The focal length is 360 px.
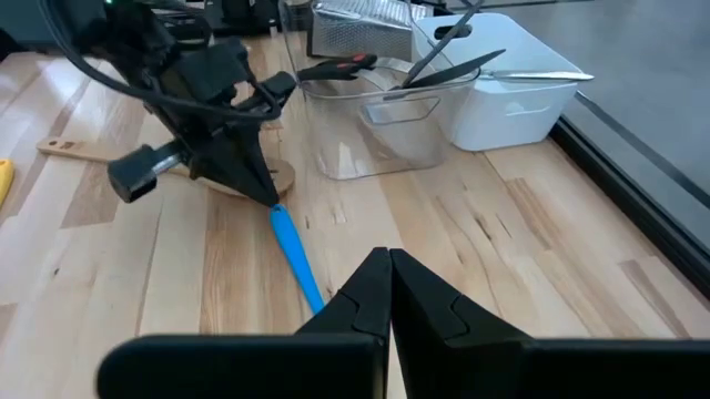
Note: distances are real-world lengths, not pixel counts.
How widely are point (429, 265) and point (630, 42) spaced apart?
3.40 meters

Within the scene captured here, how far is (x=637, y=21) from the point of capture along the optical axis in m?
2.99

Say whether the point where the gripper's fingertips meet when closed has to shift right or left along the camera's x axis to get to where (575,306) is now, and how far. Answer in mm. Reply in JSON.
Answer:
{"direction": "right", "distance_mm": 167}

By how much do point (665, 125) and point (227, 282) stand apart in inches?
101.34

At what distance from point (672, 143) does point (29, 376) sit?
2572 mm

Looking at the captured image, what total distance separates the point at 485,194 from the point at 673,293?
0.17 meters

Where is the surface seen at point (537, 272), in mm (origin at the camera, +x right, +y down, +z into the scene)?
(158, 62, 311)

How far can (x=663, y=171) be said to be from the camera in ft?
5.75

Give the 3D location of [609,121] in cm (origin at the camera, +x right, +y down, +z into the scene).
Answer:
(144.8, -45.4, 203.6)

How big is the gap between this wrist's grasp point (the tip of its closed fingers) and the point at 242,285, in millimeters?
221

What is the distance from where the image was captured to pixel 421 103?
0.33 metres

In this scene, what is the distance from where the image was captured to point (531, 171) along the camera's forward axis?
399 mm

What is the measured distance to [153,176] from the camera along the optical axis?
0.28 meters

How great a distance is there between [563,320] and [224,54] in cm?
33.2

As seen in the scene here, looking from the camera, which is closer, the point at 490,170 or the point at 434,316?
the point at 434,316

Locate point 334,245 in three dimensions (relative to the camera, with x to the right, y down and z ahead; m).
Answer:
(-0.019, 0.040, 0.327)

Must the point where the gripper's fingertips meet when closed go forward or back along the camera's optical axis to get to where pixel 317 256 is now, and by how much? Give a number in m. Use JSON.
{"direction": "forward", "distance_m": 0.209}

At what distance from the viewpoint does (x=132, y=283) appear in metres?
0.30

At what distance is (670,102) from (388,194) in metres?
2.67

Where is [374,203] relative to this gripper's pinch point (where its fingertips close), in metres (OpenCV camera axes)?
(0.008, -0.016, 0.254)

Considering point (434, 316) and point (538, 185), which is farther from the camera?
point (538, 185)

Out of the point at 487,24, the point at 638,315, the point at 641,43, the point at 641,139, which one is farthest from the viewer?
the point at 641,43

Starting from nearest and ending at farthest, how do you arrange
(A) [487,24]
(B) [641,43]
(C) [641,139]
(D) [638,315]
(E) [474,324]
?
(E) [474,324]
(D) [638,315]
(A) [487,24]
(C) [641,139]
(B) [641,43]

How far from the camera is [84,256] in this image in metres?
0.31

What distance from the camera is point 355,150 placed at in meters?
0.36

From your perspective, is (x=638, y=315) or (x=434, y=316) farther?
(x=638, y=315)

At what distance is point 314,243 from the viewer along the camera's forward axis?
0.33m
